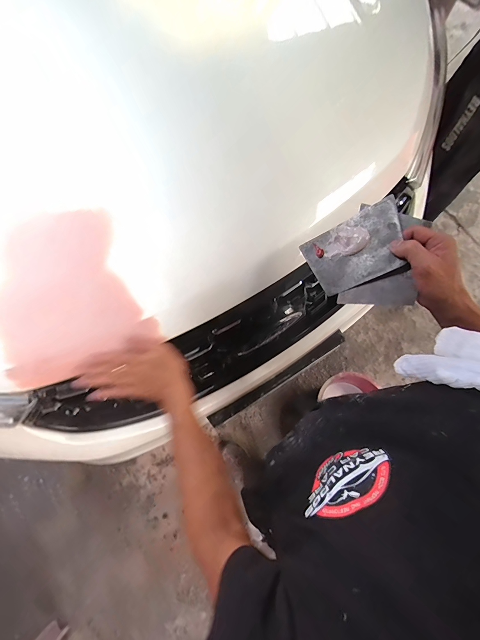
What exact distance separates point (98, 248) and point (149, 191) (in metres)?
0.816

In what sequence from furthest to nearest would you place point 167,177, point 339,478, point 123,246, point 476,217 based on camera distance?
point 476,217
point 123,246
point 167,177
point 339,478

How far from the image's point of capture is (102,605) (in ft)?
3.795

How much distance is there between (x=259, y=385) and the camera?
2.579 feet

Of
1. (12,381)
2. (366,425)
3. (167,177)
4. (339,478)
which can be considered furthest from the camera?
(167,177)

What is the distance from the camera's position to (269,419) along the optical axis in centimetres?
136.4

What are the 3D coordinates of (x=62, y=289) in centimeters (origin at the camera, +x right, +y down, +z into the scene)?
(-28.0, -4.8, 46.9)

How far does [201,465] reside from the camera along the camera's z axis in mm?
404

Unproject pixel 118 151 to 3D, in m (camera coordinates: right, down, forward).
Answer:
(-0.433, -0.601, 1.064)

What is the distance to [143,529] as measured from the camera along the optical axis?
122.3cm

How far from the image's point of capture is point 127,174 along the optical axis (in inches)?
44.07

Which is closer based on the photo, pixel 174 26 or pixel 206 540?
pixel 206 540

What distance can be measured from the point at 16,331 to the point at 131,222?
0.887 metres

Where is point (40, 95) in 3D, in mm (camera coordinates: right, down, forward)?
(-598, -673, 894)

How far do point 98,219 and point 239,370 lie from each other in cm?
41.7

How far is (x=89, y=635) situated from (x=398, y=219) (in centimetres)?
171.3

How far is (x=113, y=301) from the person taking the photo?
1.592 ft

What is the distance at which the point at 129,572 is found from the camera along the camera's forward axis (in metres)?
1.175

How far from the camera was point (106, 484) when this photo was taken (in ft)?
4.127

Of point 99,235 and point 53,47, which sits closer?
point 99,235

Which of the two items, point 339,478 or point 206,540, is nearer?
point 339,478

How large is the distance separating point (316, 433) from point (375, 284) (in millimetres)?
223

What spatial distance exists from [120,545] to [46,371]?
1.102 metres
